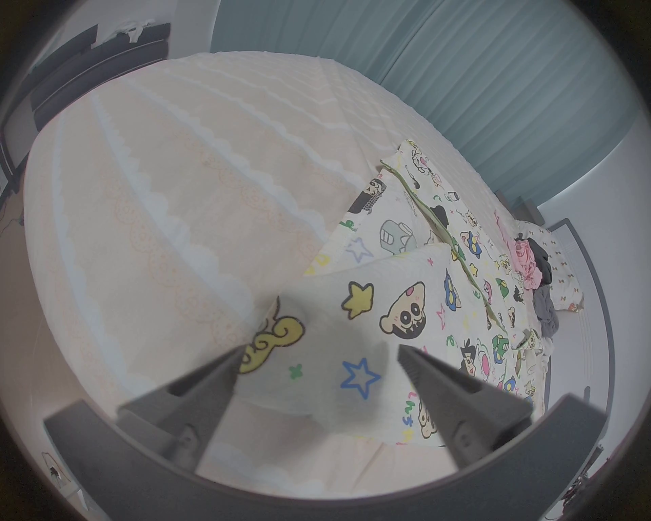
- pixel column 428, row 263 depth: 139 mm
- Distance (pixel column 291, row 372, pixel column 373, row 322): 54 mm
- depth order pixel column 291, row 372 vs pixel column 378, row 282 - farther: Pixel column 378, row 282
- camera range to pixel column 354, row 108: 303 mm
- distance between pixel column 455, row 145 and pixel column 428, row 263: 1495 mm
- larger camera distance pixel column 455, row 145 or pixel column 373, row 322: Pixel column 455, row 145
- pixel column 428, row 264 camera range: 138 mm
